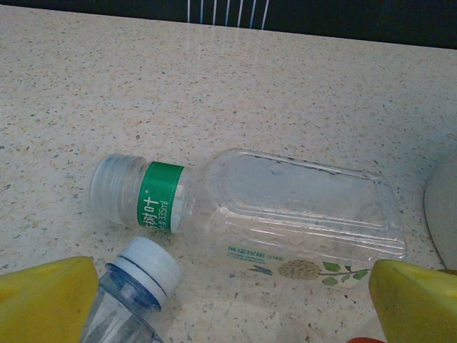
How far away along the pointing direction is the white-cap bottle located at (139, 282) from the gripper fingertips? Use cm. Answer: 1.6
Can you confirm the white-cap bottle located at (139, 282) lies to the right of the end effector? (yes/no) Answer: No.
